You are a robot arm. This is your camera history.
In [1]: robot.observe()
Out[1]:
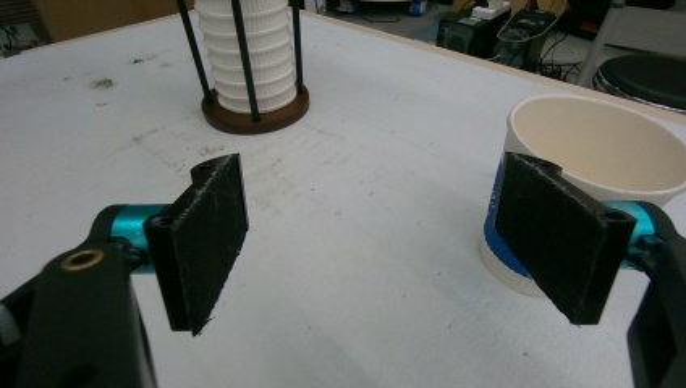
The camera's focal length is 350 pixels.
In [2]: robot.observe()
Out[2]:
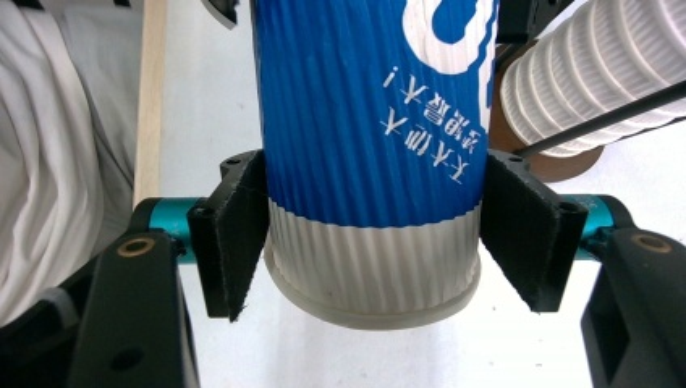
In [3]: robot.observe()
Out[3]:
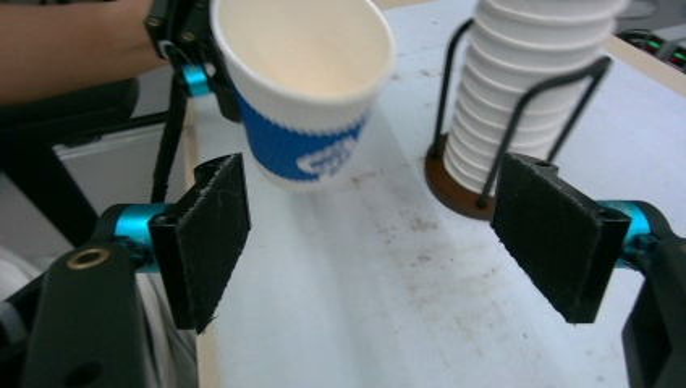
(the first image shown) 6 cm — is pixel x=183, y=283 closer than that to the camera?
No
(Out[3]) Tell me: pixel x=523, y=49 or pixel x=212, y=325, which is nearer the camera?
Pixel x=523, y=49
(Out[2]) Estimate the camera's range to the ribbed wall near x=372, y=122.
Approximately 7.2 cm
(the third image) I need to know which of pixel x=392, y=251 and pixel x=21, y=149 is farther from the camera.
Pixel x=21, y=149
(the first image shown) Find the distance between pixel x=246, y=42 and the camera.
Approximately 27.4 cm
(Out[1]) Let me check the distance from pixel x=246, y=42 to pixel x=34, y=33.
Approximately 234.2 cm
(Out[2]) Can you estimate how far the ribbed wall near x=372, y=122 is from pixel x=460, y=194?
Approximately 2.9 cm
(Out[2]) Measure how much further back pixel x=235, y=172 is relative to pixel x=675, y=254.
Approximately 2.7 cm
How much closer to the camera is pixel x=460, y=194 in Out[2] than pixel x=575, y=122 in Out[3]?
17.0 cm
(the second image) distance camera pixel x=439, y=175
Approximately 7.8 cm
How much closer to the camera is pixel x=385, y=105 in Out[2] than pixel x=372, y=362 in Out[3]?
15.5 cm
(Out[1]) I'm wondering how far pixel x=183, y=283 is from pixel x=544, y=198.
Approximately 8.6 cm
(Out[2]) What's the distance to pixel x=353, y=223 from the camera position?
Approximately 8.1 cm
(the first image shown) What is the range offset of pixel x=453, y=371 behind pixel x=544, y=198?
Approximately 8.3 cm
